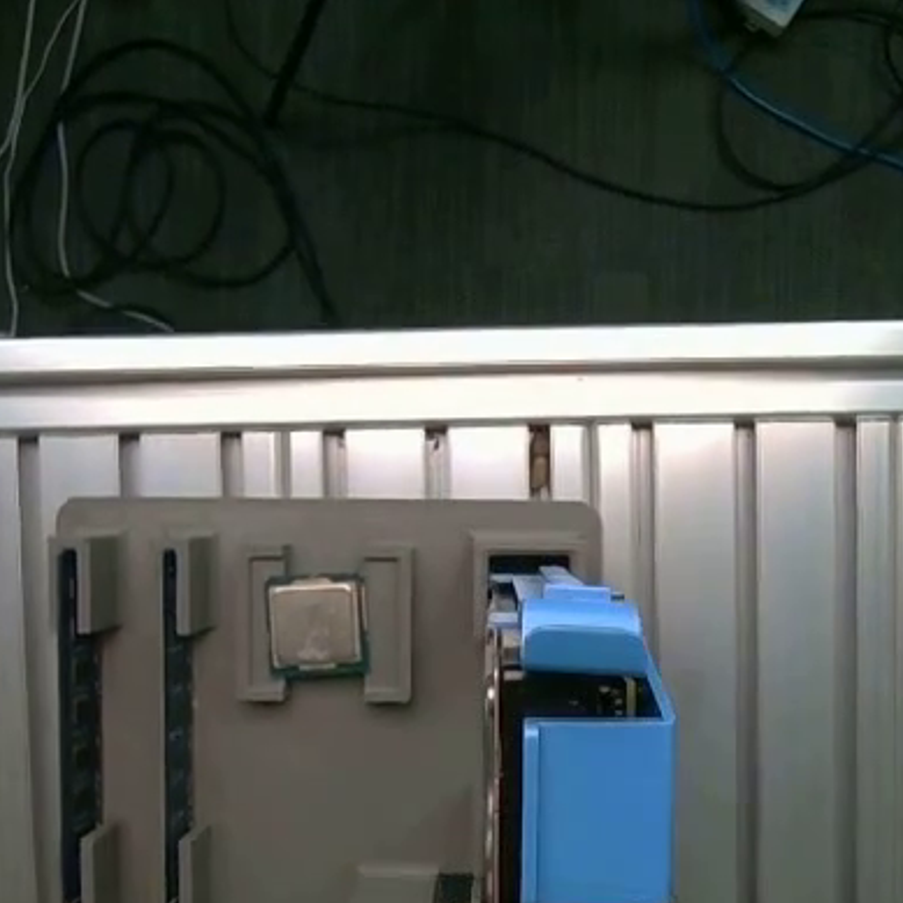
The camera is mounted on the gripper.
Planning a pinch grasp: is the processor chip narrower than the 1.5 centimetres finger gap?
No
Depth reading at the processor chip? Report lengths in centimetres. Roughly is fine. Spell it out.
Thirty-four centimetres
